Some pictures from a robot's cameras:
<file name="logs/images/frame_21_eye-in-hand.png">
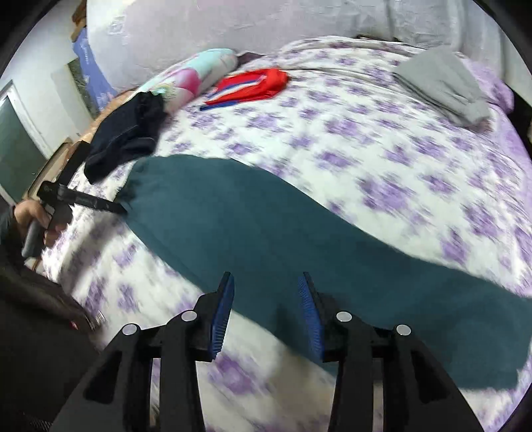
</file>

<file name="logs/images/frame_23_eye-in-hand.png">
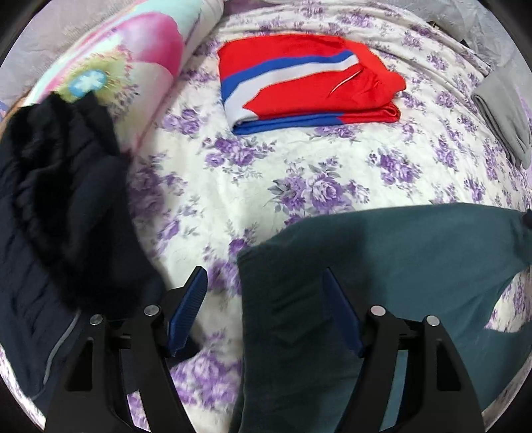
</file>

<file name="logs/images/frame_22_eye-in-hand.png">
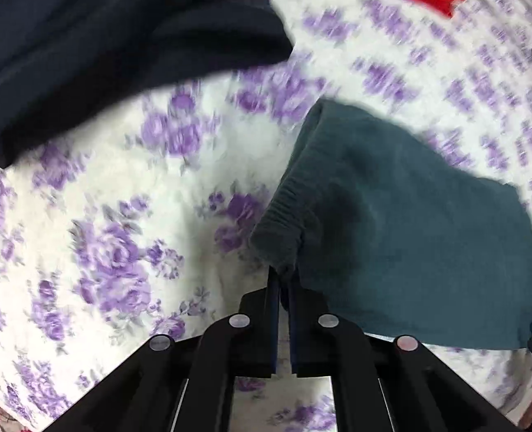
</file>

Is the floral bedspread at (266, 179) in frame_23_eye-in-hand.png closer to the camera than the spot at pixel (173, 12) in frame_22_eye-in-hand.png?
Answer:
Nope.
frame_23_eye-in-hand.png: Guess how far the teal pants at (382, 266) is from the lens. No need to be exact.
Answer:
About 13cm.
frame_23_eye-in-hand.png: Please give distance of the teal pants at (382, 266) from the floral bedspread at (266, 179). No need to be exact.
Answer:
About 11cm.
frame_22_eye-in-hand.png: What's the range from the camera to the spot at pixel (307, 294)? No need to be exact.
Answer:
About 10cm.
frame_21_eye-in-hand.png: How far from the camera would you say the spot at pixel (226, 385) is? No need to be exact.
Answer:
About 14cm.
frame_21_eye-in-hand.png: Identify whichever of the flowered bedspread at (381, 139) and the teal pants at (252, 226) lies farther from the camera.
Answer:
The flowered bedspread.
